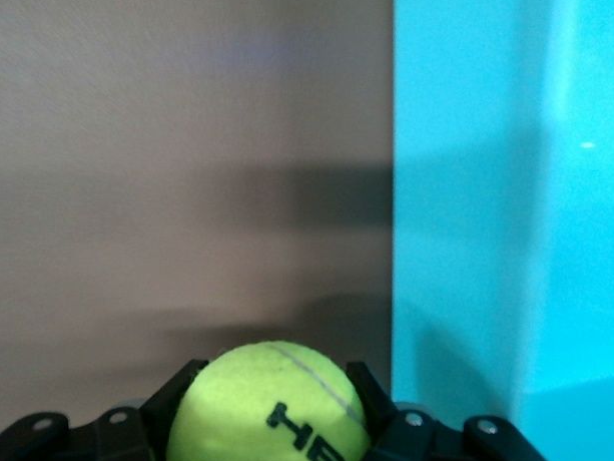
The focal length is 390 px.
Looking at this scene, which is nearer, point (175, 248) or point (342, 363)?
point (175, 248)

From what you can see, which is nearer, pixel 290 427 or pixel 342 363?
pixel 290 427

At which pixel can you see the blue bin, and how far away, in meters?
(504, 193), 0.126 meters

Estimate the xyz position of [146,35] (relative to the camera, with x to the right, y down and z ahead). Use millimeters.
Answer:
(-60, -73, 144)

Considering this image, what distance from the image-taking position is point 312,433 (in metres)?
0.10

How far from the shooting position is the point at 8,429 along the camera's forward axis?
0.323 feet

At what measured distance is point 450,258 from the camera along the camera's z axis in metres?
0.15

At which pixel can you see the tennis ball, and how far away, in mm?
[268,410], 106 mm

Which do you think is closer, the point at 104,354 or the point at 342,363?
the point at 104,354

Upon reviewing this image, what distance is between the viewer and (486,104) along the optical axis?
12.6 cm

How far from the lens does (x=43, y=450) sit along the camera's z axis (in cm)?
9.5

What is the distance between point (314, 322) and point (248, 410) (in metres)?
0.08

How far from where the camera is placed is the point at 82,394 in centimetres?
16.8

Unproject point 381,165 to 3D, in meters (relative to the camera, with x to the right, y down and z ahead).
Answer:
(0.034, -0.029, 0.176)

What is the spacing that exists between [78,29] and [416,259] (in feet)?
0.52

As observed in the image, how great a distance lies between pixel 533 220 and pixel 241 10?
13.3cm

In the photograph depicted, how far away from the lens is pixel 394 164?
178mm

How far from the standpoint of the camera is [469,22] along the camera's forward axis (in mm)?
127

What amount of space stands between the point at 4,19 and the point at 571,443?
0.31 meters
